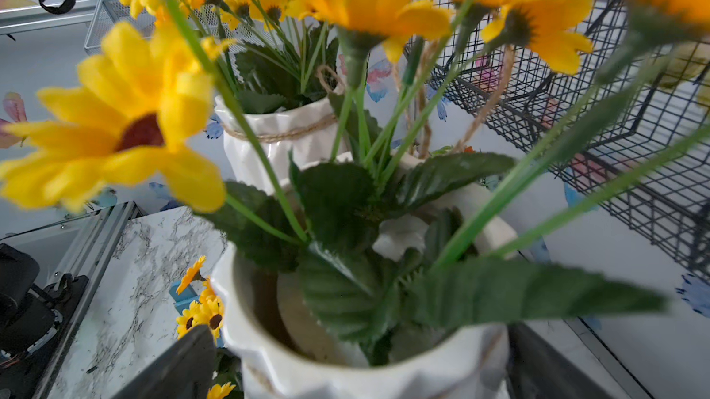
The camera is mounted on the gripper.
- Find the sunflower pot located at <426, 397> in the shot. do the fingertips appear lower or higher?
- higher
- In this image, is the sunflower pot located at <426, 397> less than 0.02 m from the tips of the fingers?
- nope
